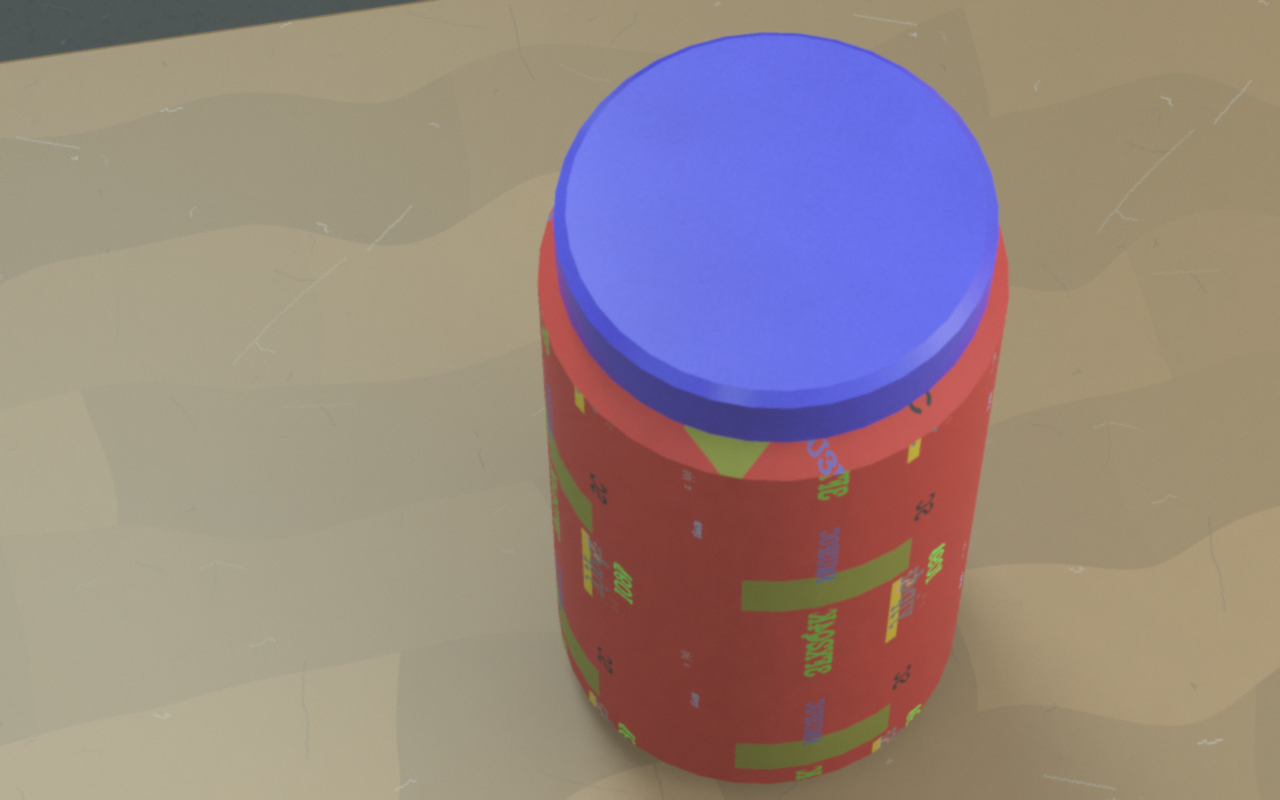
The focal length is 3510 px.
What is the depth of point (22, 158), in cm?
74.4
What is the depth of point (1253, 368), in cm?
71.7
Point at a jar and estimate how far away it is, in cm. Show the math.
Location: (767, 399)
Opposite edges: (543, 371), (984, 443)
Size in pixels = √((984 - 543)² + (443 - 371)²) = 447 px
Physical size ≈ 7.6 cm
Depth = focal length × physical size / size in pixels = 3510 × 7.6 / 447 = 59.7 cm
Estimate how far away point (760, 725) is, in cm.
64.2
